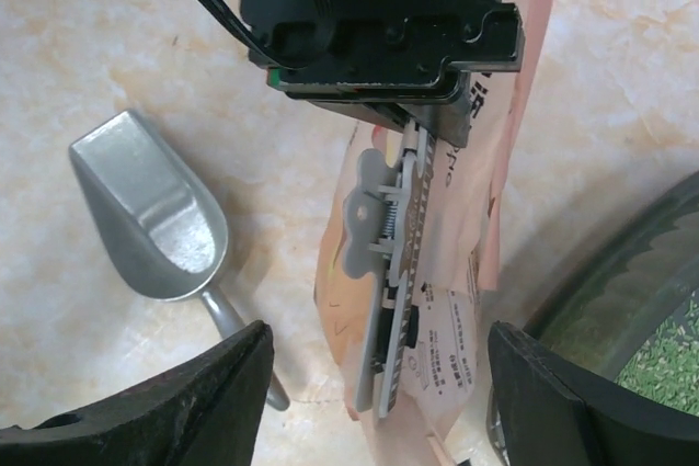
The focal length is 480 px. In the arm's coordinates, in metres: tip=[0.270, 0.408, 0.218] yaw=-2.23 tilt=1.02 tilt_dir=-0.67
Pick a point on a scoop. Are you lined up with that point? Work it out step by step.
Scoop: pixel (158, 216)
Going straight down, the gripper lands at: (383, 332)
Error right in the picture ≈ -0.165 m
Error up in the picture ≈ 0.084 m
Picture right, in the arm's axes = (cos(yaw), sin(yaw)) = (cos(-2.23), sin(-2.23)) = (-0.612, -0.790)
Picture up, in the arm's axes = (-sin(yaw), cos(yaw)) = (0.790, -0.612)
Move = error right * picture right + error up * picture up = -0.165 * (-0.612, -0.790) + 0.084 * (0.790, -0.612) = (0.167, 0.079) m
New position = tip + move = (0.270, 0.408) + (0.167, 0.079) = (0.437, 0.487) m
Distance to move = sqrt(0.167^2 + 0.079^2) = 0.185 m
Lined up (within 0.02 m)? 0.185 >= 0.02, so no
